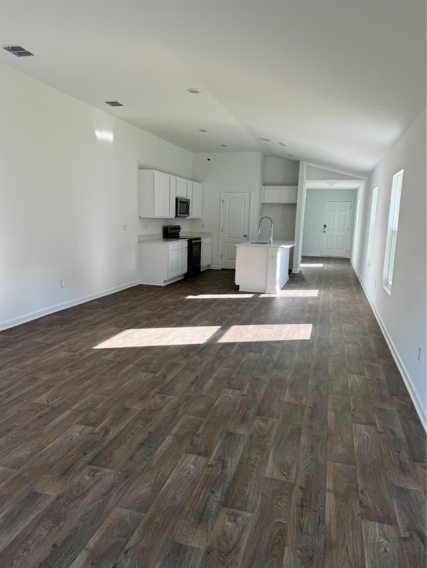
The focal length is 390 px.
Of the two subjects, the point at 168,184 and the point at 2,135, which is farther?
the point at 168,184

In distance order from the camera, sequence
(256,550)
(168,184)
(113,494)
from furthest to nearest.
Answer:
(168,184) → (113,494) → (256,550)

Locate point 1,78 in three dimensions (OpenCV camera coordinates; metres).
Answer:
(-2.26, -2.19, 4.15)

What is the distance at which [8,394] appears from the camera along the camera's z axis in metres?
2.95

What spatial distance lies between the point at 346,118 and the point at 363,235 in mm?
5264

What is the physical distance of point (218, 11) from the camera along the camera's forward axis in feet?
8.10

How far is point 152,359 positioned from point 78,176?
3.20 meters

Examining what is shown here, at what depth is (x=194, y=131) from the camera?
7.21m

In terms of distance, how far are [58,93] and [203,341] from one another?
145 inches

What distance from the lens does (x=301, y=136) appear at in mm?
5951

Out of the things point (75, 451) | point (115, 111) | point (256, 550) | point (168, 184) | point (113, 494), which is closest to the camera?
point (256, 550)

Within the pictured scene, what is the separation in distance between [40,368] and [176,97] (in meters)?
3.68

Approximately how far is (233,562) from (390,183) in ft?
16.8

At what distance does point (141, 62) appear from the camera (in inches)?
150

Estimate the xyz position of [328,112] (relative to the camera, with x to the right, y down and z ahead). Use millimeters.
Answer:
(1243, -1857, 4212)

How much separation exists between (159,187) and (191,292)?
85.0 inches

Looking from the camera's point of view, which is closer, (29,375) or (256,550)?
(256,550)

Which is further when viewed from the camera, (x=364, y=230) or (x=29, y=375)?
(x=364, y=230)

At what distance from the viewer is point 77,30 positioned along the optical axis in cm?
317

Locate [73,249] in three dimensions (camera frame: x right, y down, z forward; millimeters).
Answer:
(-2018, -489, 5596)

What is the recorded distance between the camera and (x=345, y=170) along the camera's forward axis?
8.89 meters

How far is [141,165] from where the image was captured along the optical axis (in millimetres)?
7405

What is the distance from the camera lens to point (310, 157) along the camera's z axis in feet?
27.2
